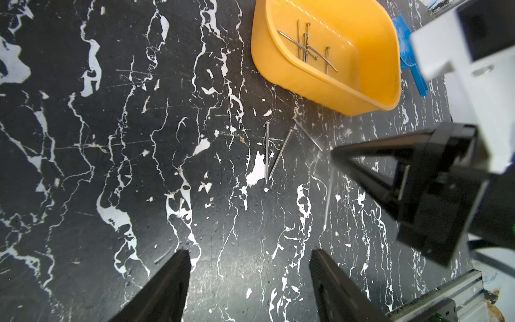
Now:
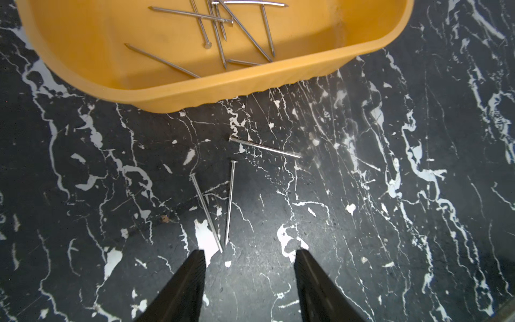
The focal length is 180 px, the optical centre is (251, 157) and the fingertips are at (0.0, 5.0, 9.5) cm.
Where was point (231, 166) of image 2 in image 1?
[288, 132]
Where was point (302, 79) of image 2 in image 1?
[336, 109]
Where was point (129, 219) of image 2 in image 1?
[222, 126]
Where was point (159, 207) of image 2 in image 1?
[241, 130]
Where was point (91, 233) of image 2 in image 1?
[197, 120]
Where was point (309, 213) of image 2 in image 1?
[316, 186]
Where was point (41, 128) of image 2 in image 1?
[197, 43]
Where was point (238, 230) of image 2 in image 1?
[278, 173]
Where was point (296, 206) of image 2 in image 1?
[312, 178]
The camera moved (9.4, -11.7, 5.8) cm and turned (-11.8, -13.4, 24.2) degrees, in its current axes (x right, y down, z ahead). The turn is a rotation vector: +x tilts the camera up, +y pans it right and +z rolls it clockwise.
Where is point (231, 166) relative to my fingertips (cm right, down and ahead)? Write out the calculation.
Match in image 1: (288, 132)
Lens distortion: small
With the camera's turn undone = (288, 132) rotated by (11.8, 13.4, -24.2) degrees = (313, 65)
Shift in y = 65 - 166 = -101 px
Pixels from centre = 65 - 157 = -92 px
Depth = (focal length * move down - pixels from centre * move ahead) / shift = (180 * (-11.7) - (-92) * 5.8) / (-101) = (-2106 - (-533.6)) / (-101) = -1572.4 / (-101) = 15.6 cm
Right of the camera = (x - centre x) * depth / focal length = (231 - 251) * 15.6 / 180 = -1.7 cm
Down from the camera = (y - centre y) * depth / focal length = (166 - 157) * 15.6 / 180 = 0.8 cm
Offset = (right, down, depth) - fingertips = (-1.7, 0.8, 15.6) - (0.0, 5.0, 9.5) = (-1.7, -4.2, 6.1) cm
Would the fingertips close on that exact spot? no
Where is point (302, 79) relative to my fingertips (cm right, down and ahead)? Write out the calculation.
Match in image 1: (336, 109)
Lens distortion: small
With the camera's turn undone = (336, 109) rotated by (11.8, 13.4, -24.2) degrees = (362, 6)
Shift in y = 6 - 79 = -73 px
Pixels from centre = 6 - 157 = -151 px
Depth = (focal length * move down - pixels from centre * move ahead) / shift = (180 * (-11.7) - (-151) * 5.8) / (-73) = (-2106 - (-875.8)) / (-73) = -1230.2 / (-73) = 16.9 cm
Right of the camera ~ 4.8 cm
Down from the camera ~ -6.8 cm
Offset = (right, down, depth) - fingertips = (4.8, -6.8, 16.9) - (0.0, 5.0, 9.5) = (4.8, -11.8, 7.4) cm
Would the fingertips close on that exact spot? no
